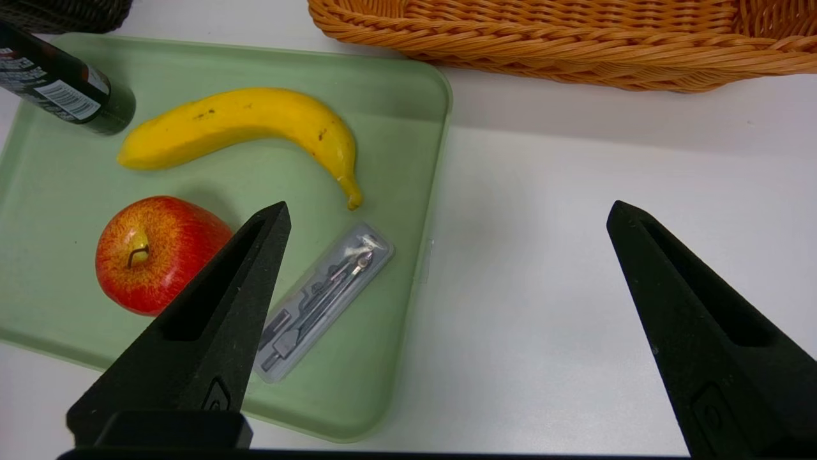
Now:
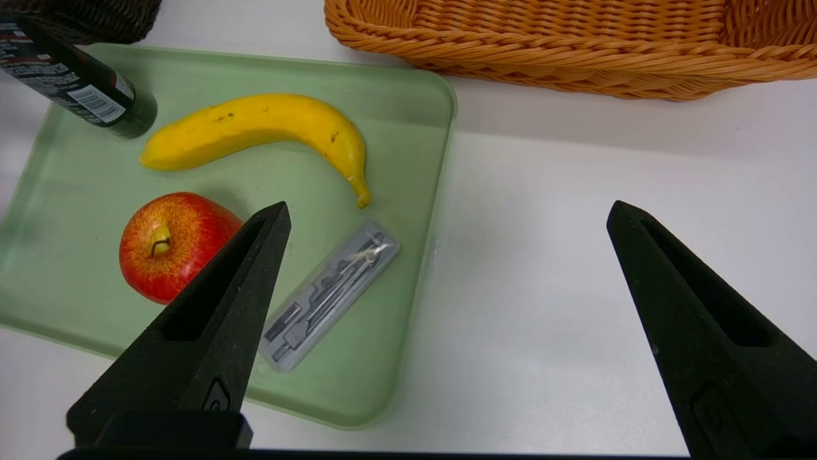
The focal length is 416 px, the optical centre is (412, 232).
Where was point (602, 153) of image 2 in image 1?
[605, 149]
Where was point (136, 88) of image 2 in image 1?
[111, 82]
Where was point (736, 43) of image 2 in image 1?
[751, 30]
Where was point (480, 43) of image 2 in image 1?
[477, 34]
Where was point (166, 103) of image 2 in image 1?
[145, 97]
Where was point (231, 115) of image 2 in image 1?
[212, 111]
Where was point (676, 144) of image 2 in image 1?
[684, 138]
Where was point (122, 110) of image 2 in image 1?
[97, 106]
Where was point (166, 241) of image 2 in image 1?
[144, 250]
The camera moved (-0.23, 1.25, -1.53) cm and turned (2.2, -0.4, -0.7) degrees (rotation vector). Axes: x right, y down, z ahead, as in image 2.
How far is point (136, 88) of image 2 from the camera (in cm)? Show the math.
In image 1: (111, 82)
Lens distortion: small
With the camera's turn undone = (111, 82) rotated by (-2.2, 0.4, 0.7) degrees = (121, 97)
Parallax in x = 121 - 136 = -15 px
Pixels from centre = 121 - 412 = -291 px
Depth = (focal length × move right - pixels from centre × move ahead) / parallax = (416 × (-0.23) - (-291) × (-1.53)) / (-15) = (-95.68 - 445.23) / (-15) = -540.91 / (-15) = 36.1 cm
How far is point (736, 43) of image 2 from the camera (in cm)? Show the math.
In image 1: (751, 30)
Lens distortion: small
With the camera's turn undone = (751, 30) rotated by (-2.2, 0.4, 0.7) degrees = (752, 52)
Parallax in x = 752 - 736 = 16 px
Pixels from centre = 752 - 412 = 340 px
Depth = (focal length × move right - pixels from centre × move ahead) / parallax = (416 × (-0.23) - 340 × (-1.53)) / 16 = (-95.68 - (-520.2)) / 16 = 424.52 / 16 = 26.5 cm
